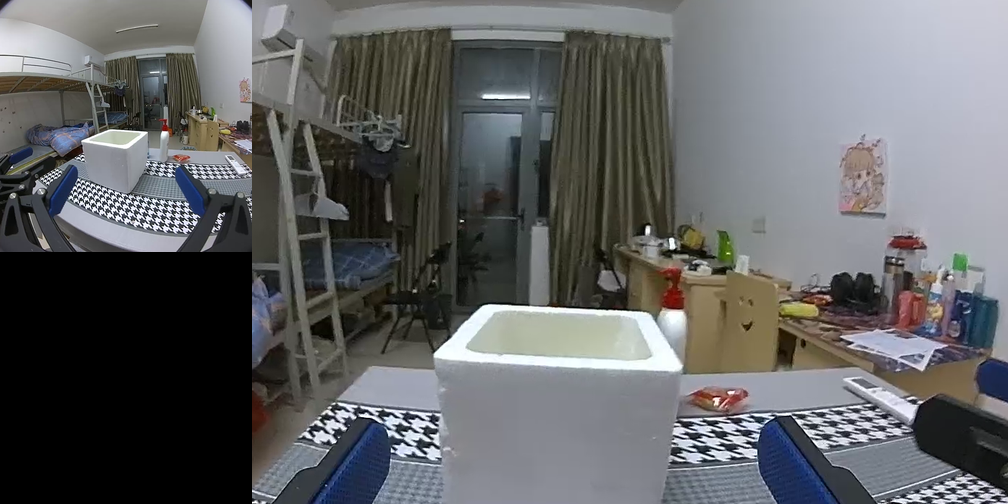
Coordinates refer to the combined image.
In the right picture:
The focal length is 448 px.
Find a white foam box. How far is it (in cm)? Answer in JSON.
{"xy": [558, 424], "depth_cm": 30.0}
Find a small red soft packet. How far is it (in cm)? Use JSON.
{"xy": [718, 398], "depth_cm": 59.1}
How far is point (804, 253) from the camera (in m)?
1.974
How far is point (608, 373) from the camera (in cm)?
29.3
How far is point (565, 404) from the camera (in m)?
0.297
